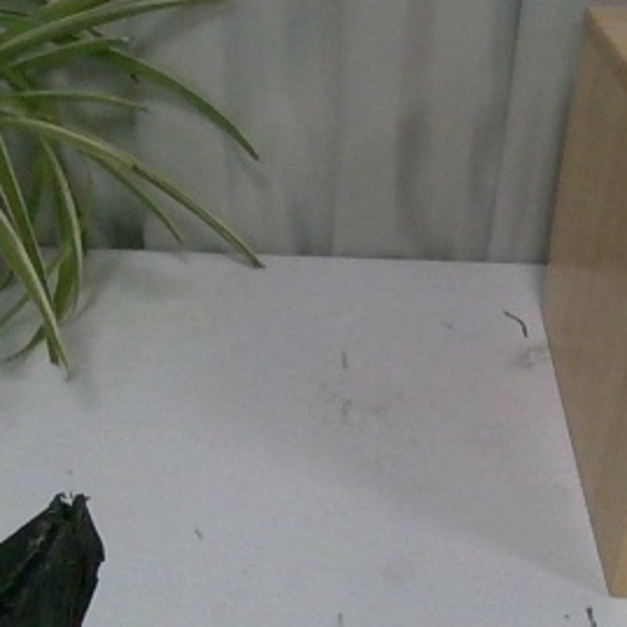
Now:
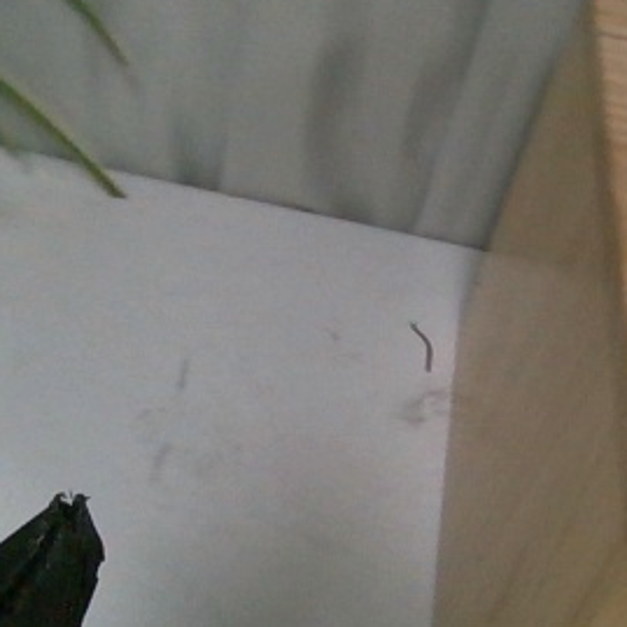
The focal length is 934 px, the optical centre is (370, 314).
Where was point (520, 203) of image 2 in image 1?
[573, 172]
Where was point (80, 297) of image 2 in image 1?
[252, 327]
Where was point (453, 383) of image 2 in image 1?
[547, 341]
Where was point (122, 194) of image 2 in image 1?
[261, 265]
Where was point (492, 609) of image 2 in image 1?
[626, 373]
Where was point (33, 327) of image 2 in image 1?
[225, 348]
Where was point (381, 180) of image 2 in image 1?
[457, 217]
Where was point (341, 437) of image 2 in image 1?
[475, 382]
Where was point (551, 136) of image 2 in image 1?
[584, 109]
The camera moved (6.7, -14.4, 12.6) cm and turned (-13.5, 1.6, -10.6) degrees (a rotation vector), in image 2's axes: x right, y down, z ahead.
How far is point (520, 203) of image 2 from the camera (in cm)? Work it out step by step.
Same point in image 1: (573, 172)
Lens distortion: small
With the camera's turn undone = (573, 172) rotated by (13.5, -1.6, 10.6) degrees = (602, -22)
Shift in y = -22 - 203 = -225 px
Pixels from centre = -22 - 314 = -336 px
Depth = (focal length * move down - pixels from centre * move ahead) / shift = (934 * (-14.4) - (-336) * 12.6) / (-225) = (-13449.6 - (-4233.6)) / (-225) = -9216 / (-225) = 41.0 cm
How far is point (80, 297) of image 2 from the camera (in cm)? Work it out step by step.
Same point in image 1: (252, 327)
Lens distortion: small
With the camera's turn undone = (252, 327) rotated by (13.5, -1.6, 10.6) degrees = (242, 79)
Shift in y = 79 - 297 = -218 px
Pixels from centre = 79 - 314 = -235 px
Depth = (focal length * move down - pixels from centre * move ahead) / shift = (934 * (-14.4) - (-235) * 12.6) / (-218) = (-13449.6 - (-2961)) / (-218) = -10488.6 / (-218) = 48.1 cm
